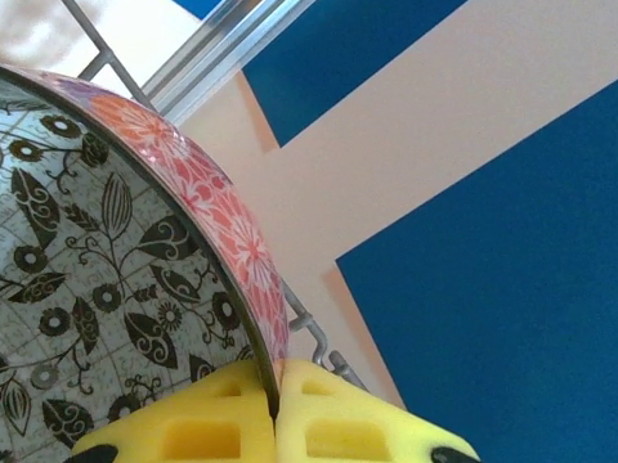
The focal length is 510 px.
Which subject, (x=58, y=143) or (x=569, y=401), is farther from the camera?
(x=569, y=401)

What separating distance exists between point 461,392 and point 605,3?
0.852ft

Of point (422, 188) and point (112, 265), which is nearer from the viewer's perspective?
point (112, 265)

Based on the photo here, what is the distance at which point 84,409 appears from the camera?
0.472 feet

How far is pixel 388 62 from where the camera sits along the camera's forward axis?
391 mm

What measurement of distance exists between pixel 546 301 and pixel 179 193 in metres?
0.29

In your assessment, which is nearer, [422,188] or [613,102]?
[613,102]

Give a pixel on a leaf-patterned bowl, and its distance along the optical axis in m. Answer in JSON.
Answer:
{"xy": [50, 275], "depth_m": 0.141}

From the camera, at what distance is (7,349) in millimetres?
140

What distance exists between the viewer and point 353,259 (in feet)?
1.24

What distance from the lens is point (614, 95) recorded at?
314 mm

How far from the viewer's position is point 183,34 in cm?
45.0

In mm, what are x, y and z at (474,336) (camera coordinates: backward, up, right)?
(-330, -66, 103)

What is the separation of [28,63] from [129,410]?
1.229 feet

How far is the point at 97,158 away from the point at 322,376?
7.9 cm

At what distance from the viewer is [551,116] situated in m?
0.33

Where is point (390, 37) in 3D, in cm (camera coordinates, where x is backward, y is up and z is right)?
(-39.3, 15.1, 6.3)

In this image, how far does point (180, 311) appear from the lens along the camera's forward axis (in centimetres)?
13.9
